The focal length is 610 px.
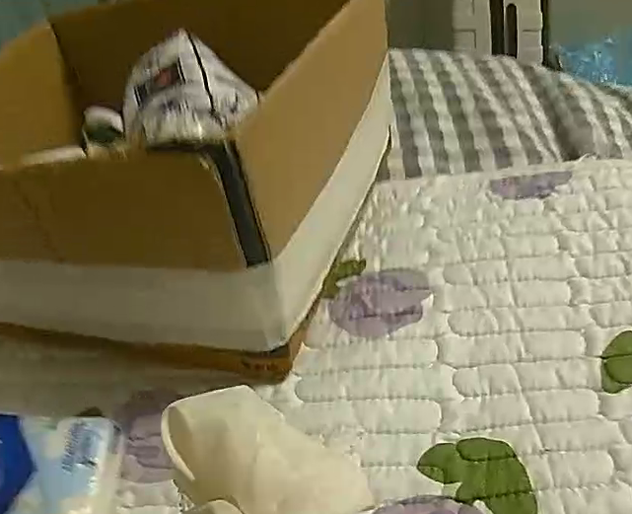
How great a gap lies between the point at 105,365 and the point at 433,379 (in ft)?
0.476

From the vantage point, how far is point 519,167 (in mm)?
321

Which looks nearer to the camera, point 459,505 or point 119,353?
point 459,505

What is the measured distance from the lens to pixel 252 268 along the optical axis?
0.199 metres

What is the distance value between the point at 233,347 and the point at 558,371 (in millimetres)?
127

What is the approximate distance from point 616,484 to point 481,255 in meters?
0.125

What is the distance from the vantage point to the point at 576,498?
180 millimetres

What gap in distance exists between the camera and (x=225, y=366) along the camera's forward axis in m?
0.243

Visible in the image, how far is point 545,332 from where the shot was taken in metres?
0.239

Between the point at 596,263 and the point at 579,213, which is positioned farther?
the point at 579,213

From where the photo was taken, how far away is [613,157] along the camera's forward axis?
0.326 m

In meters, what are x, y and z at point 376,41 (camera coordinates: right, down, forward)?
(0.030, -0.103, 0.276)

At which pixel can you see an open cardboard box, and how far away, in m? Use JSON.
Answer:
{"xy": [157, 196], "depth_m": 0.183}

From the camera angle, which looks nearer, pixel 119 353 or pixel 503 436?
pixel 503 436

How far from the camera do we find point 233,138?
0.557 feet

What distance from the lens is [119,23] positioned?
0.345 metres

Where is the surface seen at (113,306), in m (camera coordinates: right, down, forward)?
(-0.078, 0.018, 0.225)

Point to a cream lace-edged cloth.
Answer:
(265, 482)

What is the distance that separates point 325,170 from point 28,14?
1.676 metres
